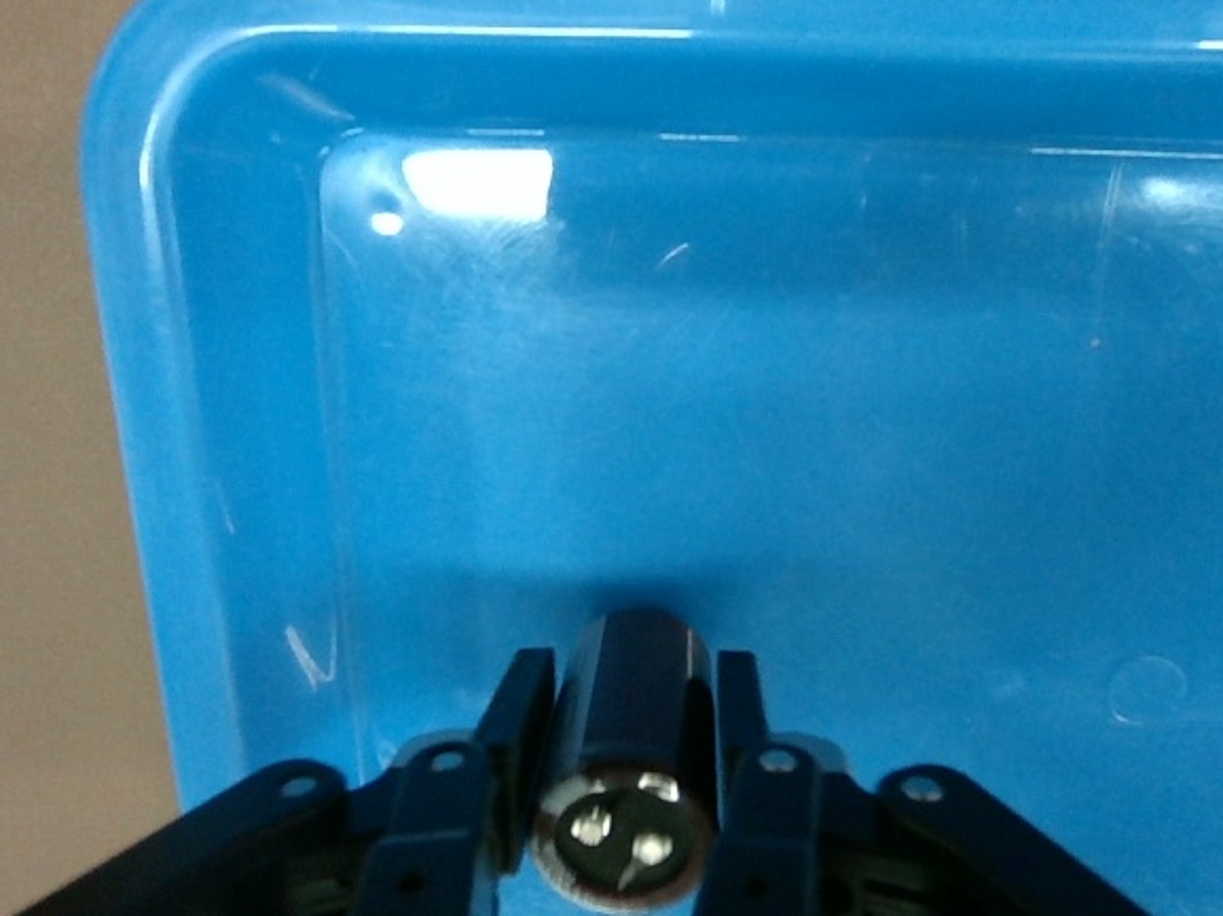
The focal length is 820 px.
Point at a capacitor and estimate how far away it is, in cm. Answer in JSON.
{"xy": [623, 830], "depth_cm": 11.7}
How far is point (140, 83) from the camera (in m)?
0.123
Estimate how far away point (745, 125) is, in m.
0.145
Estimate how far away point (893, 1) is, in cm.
11.4
